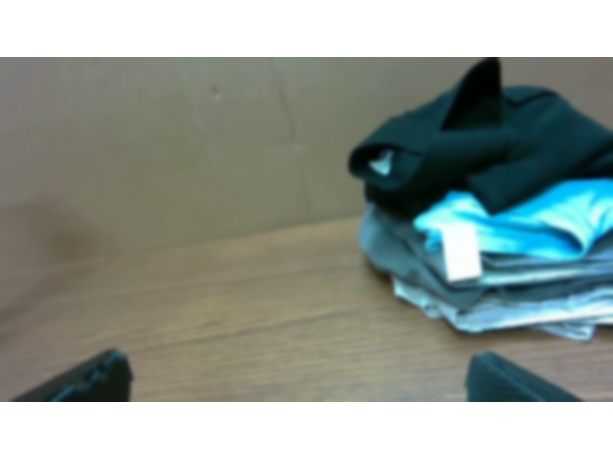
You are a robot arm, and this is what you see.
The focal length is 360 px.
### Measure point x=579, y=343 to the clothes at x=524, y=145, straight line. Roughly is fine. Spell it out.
one hundred seventy-three millimetres

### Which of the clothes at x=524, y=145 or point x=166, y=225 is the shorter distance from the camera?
the clothes at x=524, y=145

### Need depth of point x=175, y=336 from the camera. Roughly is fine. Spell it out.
four hundred thirty-two millimetres

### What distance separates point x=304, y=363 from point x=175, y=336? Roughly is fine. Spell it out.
one hundred seventy-nine millimetres

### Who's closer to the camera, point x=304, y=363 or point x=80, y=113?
point x=304, y=363

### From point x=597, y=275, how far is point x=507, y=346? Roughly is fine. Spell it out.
ninety-three millimetres

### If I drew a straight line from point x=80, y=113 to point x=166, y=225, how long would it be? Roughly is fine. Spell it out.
two hundred thirty-five millimetres

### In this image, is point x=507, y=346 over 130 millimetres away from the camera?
yes

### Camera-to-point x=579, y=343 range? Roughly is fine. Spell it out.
three hundred two millimetres

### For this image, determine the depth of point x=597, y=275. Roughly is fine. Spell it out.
three hundred two millimetres

